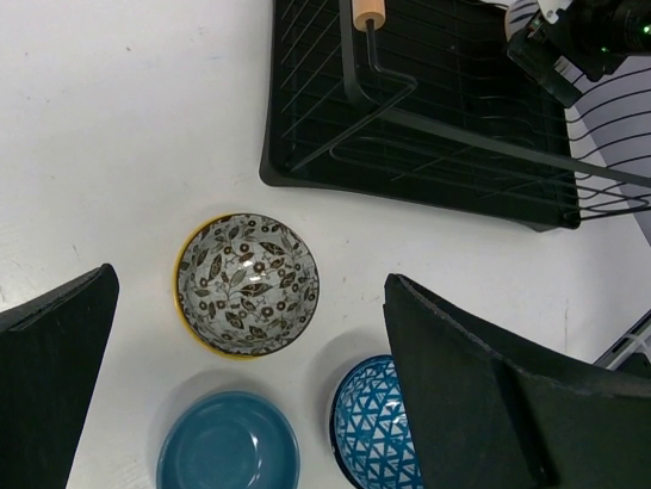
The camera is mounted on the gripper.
Input: Which direction in the image, down or up, should the plain blue bowl at (228, 459) be moved toward the floral bowl at (247, 283)?
Output: up
Input: In the picture, would the floral bowl at (247, 283) be moved right or left to get to the blue-patterned bowl at (371, 444)?
Output: right
Input: The plain blue bowl at (228, 459): which way does the blue-patterned bowl at (371, 444) have to move to get there, right or left?
Output: left
